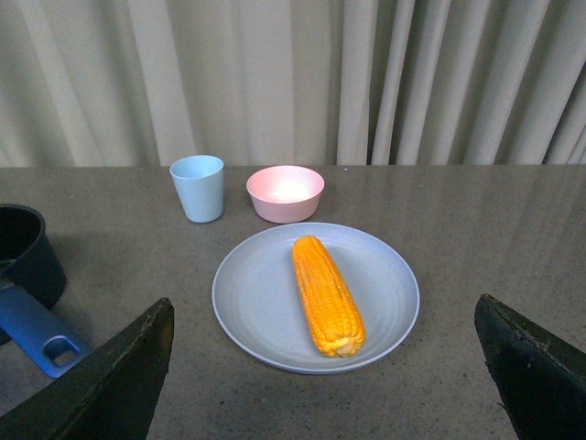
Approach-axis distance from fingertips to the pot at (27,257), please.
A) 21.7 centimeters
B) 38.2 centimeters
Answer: A) 21.7 centimeters
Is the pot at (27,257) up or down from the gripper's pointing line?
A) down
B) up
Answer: A) down
